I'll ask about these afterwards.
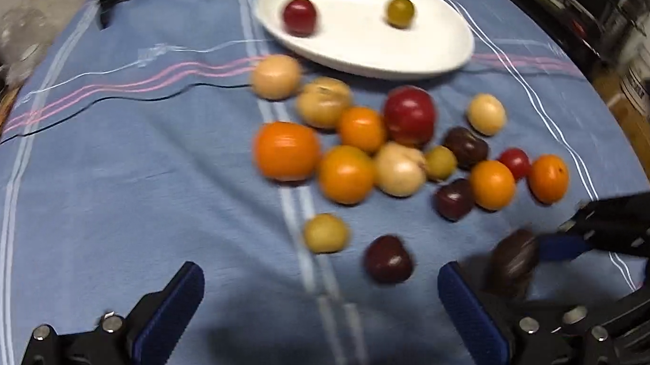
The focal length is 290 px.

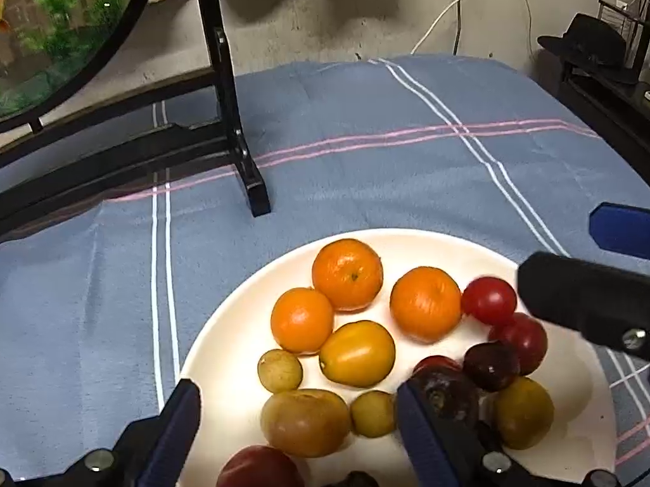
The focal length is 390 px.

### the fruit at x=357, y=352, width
It's about 0.04 m across.

